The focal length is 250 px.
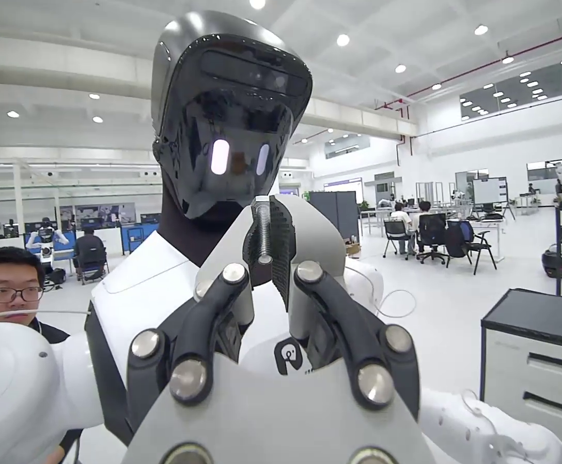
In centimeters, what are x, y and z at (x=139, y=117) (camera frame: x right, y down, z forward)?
(-326.7, -257.6, 544.3)

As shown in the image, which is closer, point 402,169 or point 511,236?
point 511,236

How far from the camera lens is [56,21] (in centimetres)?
315.7

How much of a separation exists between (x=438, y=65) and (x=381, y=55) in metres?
1.545

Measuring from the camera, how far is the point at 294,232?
0.334 ft

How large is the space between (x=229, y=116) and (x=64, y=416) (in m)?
0.326

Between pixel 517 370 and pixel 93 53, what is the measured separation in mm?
5718

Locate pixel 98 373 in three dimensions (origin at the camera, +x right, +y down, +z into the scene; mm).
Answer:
(-168, 130, 231)

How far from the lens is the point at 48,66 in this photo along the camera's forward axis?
3.321 meters

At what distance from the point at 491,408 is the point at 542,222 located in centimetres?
589.8

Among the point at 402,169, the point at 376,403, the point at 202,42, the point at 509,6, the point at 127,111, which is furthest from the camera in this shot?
the point at 402,169

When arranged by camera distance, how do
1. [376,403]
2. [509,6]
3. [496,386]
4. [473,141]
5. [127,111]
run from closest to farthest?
1. [376,403]
2. [496,386]
3. [509,6]
4. [127,111]
5. [473,141]

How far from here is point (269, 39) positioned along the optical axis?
0.225 meters

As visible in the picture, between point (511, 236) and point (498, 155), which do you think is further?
point (498, 155)

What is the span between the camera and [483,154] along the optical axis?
5.629 metres

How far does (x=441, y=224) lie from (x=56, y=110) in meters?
7.711

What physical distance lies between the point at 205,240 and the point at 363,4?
499.4 cm

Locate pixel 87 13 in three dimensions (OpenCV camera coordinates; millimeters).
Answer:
(-2799, -3113, 3127)

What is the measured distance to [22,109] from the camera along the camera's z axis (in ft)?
15.246

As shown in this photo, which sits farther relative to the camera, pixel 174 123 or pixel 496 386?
pixel 496 386

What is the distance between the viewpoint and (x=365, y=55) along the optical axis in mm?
4663

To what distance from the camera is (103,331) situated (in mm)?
237

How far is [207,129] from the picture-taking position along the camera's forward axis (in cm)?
24.6
